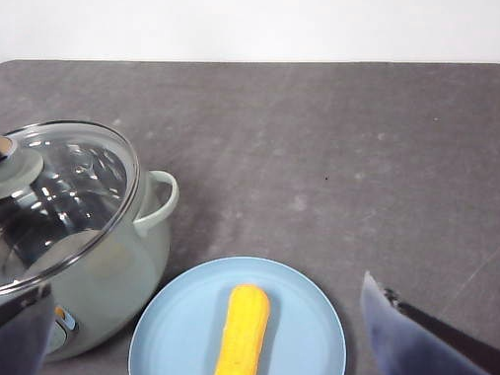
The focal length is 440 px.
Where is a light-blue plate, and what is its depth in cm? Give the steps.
Position in the image: (175, 349)
Opposite edges: (130, 350), (345, 353)
Size in the image = sqrt((345 - 130)**2 + (353 - 350)**2) = 215 px
Physical size ~ 19.8 cm
Distance from the camera = focal length * physical size / size in the image = 440 * 19.8 / 215 = 40.5 cm
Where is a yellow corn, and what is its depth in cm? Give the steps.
Position in the image: (249, 305)
Opposite edges: (221, 345), (259, 353)
Size in the image = sqrt((259 - 221)**2 + (353 - 345)**2) = 39 px
Physical size ~ 3.5 cm
Distance from the camera = focal length * physical size / size in the image = 440 * 3.5 / 39 = 39.5 cm
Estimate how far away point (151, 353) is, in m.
0.436
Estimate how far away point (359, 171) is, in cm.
57.2
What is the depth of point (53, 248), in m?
0.539
